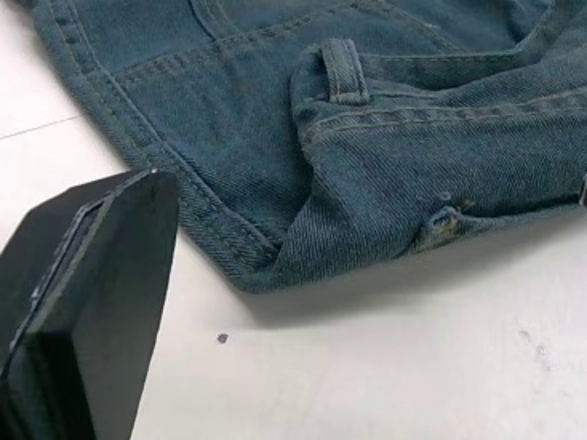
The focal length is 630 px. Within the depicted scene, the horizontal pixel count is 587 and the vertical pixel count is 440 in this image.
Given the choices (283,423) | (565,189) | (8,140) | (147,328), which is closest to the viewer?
(147,328)

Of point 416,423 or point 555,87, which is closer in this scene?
point 416,423

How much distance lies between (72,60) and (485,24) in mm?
186

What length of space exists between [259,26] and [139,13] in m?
0.057

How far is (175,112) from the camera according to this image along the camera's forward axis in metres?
0.245

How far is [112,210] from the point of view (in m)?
0.077

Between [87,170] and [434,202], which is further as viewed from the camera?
[87,170]

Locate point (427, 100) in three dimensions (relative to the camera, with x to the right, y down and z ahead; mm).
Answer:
(48, -43, 224)

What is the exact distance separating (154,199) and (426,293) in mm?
124

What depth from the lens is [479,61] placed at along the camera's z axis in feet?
0.846

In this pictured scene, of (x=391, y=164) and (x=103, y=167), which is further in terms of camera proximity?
(x=103, y=167)

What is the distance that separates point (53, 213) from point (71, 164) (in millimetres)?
168

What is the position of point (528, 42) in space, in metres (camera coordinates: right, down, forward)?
(0.103, -0.078, 0.267)

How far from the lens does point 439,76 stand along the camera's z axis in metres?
0.254

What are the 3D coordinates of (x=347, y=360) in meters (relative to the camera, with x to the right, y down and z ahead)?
(0.015, 0.039, 0.178)

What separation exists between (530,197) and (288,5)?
16.0 cm

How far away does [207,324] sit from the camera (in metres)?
0.185

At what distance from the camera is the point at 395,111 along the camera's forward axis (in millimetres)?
200

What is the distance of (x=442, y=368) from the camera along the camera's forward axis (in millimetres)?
176

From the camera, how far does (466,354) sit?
179 mm

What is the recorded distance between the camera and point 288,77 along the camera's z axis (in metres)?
0.261

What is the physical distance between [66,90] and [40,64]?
0.024 metres

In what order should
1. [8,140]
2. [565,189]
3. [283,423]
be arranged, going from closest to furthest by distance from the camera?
[283,423]
[565,189]
[8,140]
